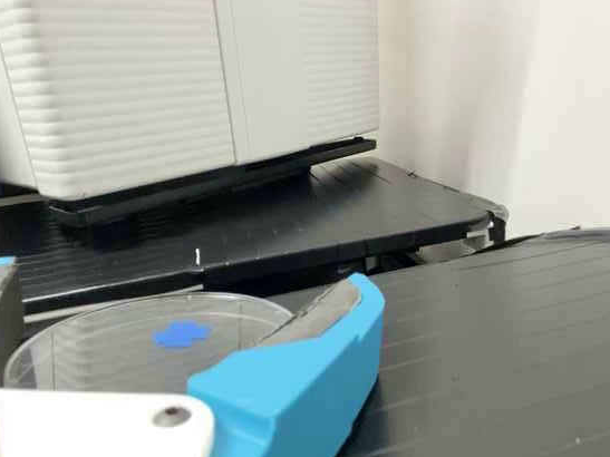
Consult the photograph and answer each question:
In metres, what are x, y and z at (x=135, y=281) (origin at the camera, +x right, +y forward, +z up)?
(-0.097, 0.284, -0.031)

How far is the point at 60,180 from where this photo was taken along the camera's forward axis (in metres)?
0.31

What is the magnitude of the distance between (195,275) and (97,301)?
0.180 ft

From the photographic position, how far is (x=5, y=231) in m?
0.39

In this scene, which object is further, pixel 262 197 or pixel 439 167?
pixel 439 167

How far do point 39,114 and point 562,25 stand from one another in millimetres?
356

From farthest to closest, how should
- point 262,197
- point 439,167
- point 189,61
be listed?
point 439,167, point 262,197, point 189,61

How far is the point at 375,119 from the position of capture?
0.51 meters

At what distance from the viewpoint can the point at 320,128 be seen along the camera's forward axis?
447 mm

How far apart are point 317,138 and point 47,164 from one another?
8.72 inches

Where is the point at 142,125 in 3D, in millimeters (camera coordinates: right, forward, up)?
(-106, 328, 68)

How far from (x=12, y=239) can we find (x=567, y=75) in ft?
1.40

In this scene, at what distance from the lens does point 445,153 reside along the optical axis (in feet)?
1.58

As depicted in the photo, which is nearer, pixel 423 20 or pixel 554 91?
pixel 554 91

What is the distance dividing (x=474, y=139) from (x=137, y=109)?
292mm

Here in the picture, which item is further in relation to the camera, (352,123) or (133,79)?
(352,123)

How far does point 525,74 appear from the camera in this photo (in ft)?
1.27

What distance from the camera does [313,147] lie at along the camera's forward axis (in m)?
0.48

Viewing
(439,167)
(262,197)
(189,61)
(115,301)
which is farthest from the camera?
(439,167)

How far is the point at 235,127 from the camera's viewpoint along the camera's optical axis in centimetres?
37.9

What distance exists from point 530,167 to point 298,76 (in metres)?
0.21

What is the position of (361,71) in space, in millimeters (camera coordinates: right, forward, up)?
(55, 470, 151)

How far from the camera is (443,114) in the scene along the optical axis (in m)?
0.48
